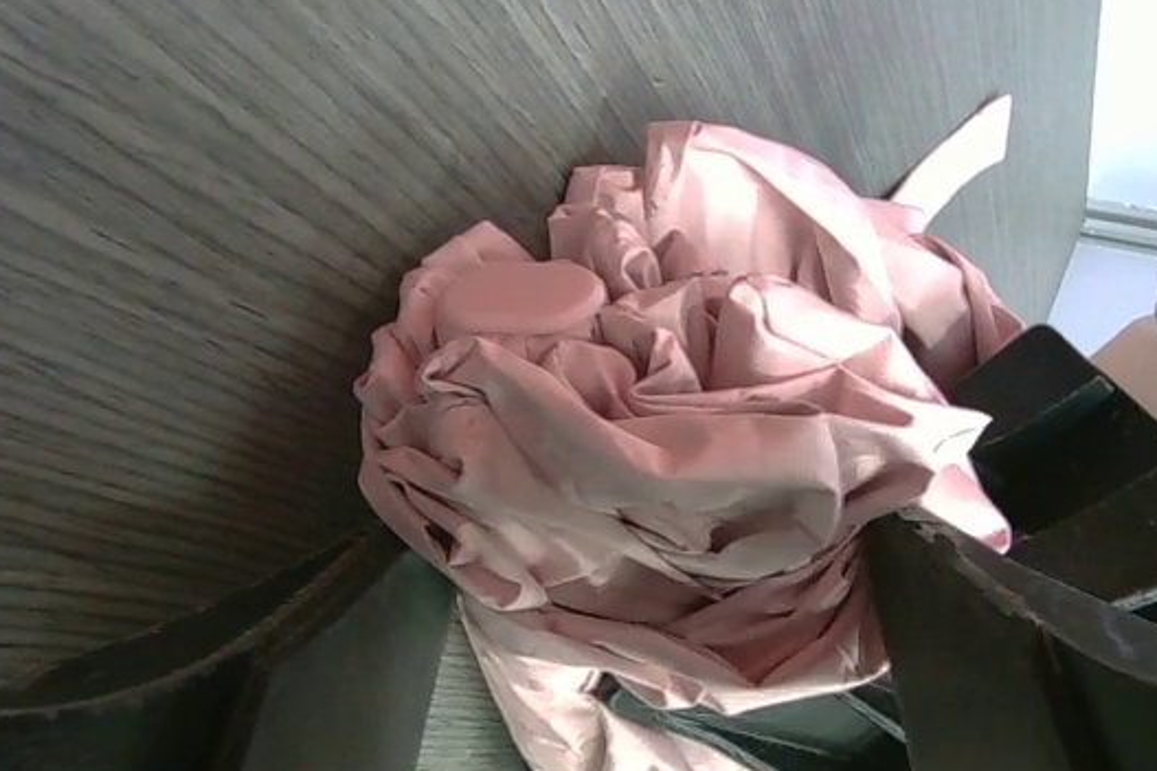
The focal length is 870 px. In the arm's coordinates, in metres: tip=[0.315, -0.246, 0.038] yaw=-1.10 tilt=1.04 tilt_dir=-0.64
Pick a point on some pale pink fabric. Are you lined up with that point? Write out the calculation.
Pale pink fabric: at (639, 433)
Where the gripper would land if lowered vertically: (659, 520)
Error right in the picture ≈ -0.019 m
Error up in the picture ≈ 0.030 m
Picture right, in the arm's axes = (cos(yaw), sin(yaw)) = (cos(-1.10), sin(-1.10)) = (0.454, -0.891)
Picture up, in the arm's axes = (-sin(yaw), cos(yaw)) = (0.891, 0.454)
Move = error right * picture right + error up * picture up = -0.019 * (0.454, -0.891) + 0.030 * (0.891, 0.454) = (0.018, 0.031) m
Goal = tip + move = (0.315, -0.246) + (0.018, 0.031) = (0.333, -0.215) m
Distance to move = sqrt(0.018^2 + 0.031^2) = 0.036 m
Lined up (within 0.02 m)? 0.036 >= 0.02, so no
